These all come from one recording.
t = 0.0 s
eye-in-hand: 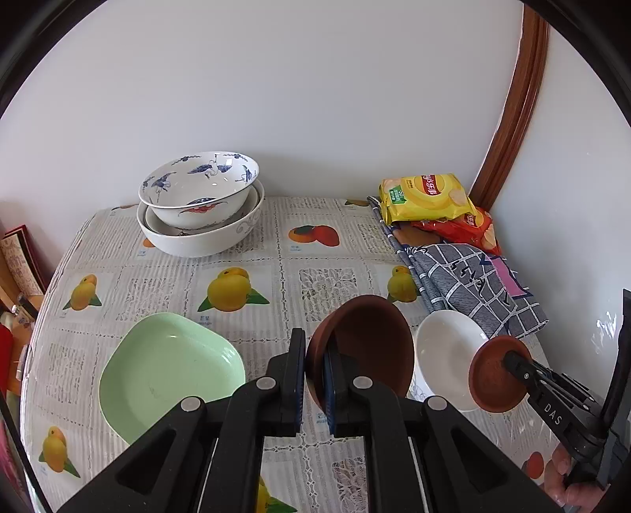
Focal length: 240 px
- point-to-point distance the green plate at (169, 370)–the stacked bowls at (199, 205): 19 cm
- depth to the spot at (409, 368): 13 cm
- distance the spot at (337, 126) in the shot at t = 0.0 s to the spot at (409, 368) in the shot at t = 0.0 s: 43 cm
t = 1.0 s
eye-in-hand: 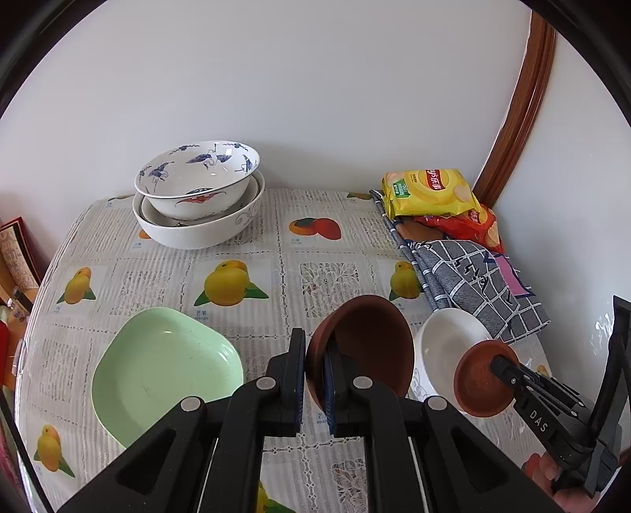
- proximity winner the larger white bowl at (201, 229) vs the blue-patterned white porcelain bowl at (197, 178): the larger white bowl
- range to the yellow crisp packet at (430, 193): 38 cm
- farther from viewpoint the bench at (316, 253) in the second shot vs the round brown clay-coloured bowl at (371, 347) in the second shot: the bench
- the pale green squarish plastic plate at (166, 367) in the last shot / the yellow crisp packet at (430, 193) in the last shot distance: 46 cm
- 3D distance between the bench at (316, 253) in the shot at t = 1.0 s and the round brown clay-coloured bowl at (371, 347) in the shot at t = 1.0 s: 22 cm
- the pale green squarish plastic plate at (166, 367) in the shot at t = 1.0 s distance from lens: 20 cm
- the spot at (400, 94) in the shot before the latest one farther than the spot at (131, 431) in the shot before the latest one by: 21 cm
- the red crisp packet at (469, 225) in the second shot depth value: 39 cm
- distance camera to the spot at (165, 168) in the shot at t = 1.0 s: 31 cm
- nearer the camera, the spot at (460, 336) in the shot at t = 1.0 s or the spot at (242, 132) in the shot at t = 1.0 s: the spot at (460, 336) in the shot at t = 1.0 s
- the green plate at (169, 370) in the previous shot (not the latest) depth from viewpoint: 21 cm
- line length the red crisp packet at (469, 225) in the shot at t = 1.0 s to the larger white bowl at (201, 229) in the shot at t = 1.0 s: 46 cm
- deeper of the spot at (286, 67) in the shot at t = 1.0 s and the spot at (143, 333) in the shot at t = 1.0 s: the spot at (286, 67) in the shot at t = 1.0 s
